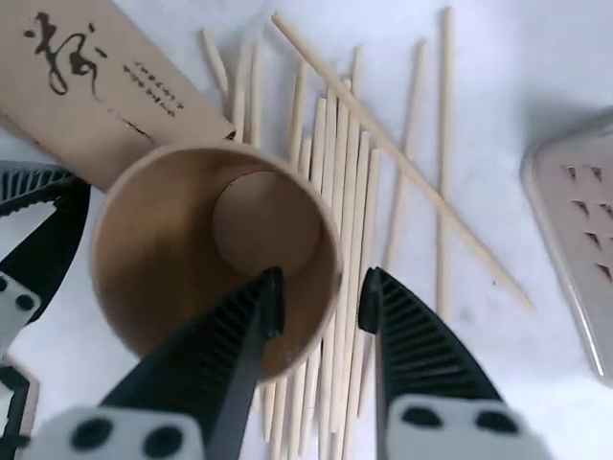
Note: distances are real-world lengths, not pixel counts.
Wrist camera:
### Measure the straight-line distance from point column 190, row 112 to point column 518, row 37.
approx. 16.7 centimetres

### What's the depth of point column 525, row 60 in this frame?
approx. 22.2 centimetres

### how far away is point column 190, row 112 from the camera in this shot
approx. 18.6 centimetres

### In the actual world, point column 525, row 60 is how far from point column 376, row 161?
approx. 9.2 centimetres

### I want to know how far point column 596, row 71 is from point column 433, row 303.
approx. 14.4 centimetres

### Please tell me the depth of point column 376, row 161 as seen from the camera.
approx. 21.9 centimetres

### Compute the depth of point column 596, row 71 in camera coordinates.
approx. 22.0 centimetres

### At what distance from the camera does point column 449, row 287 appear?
approx. 22.6 centimetres

